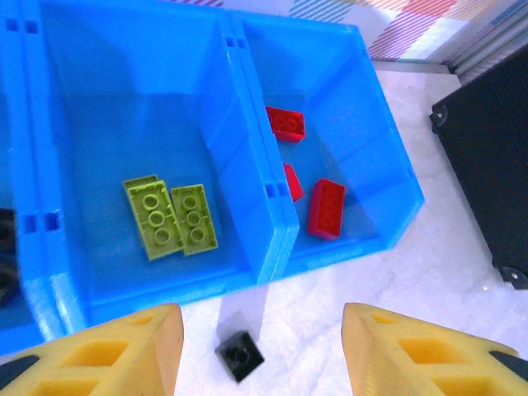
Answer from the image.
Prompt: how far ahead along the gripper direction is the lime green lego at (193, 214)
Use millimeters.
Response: 202

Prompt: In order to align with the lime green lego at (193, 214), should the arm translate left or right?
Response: left

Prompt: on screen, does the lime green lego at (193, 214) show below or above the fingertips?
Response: above

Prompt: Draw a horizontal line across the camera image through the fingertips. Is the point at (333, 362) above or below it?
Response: below

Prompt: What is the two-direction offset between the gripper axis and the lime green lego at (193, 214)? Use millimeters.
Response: left 62, down 75

